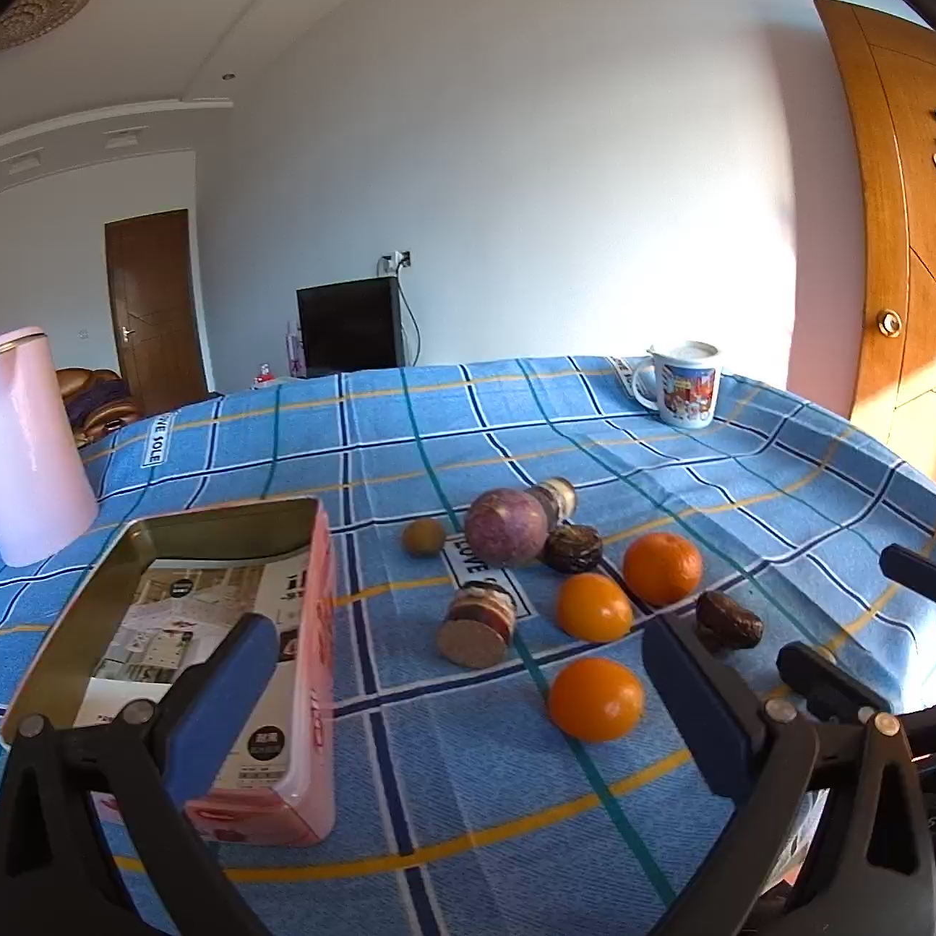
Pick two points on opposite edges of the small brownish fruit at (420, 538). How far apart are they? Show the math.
Real size ≈ 3.0 cm
Opposite edges: (400, 538), (446, 538)
Size in pixels = 446 − 400 = 46 px
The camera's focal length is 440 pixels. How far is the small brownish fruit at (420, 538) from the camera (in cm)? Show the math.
Depth = focal length × real size ÷ size in pixels = 440 × 3.0 ÷ 46 = 28.7 cm
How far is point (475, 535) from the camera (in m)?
0.259
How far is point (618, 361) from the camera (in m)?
0.590
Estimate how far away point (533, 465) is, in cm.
40.9
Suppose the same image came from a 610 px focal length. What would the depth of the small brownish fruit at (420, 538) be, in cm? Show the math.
Depth = focal length × real size ÷ size in pixels = 610 × 3.0 ÷ 46 = 39.8 cm
